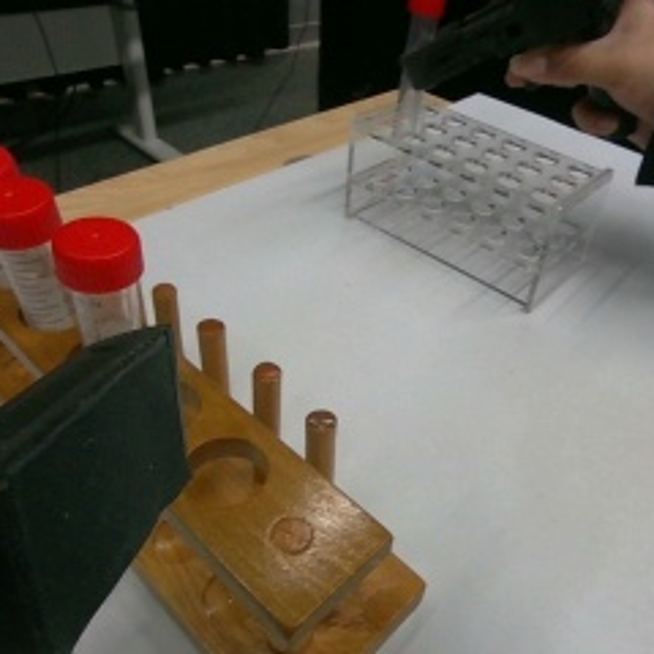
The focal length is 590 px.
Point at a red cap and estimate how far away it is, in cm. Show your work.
Pixel: (96, 243)
Edge pixels: (92, 219), (103, 292)
Span in the image = √((103 - 92)² + (292 - 219)²) = 74 px
Physical span ≈ 2.0 cm
Distance from the camera = focal length × physical span / span in the image = 590 × 2.0 / 74 = 15.9 cm
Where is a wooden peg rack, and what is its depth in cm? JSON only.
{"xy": [268, 565], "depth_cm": 13.9}
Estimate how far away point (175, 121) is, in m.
1.948
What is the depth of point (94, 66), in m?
1.574
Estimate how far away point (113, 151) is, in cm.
171.3
